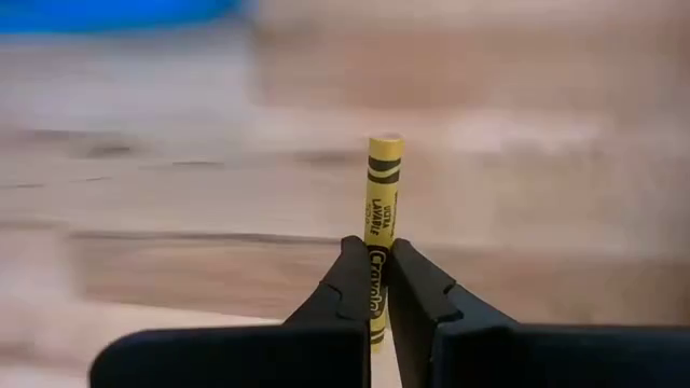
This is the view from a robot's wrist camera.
The yellow crayon near (384, 194) sits 9.3 cm from the camera.
For pixel (526, 152) versus pixel (280, 305), the deeper object is pixel (280, 305).
Measured from the camera, pixel (188, 124) is 15.0 cm away.
The camera's distance to pixel (11, 354) comes out to 19.7 cm.
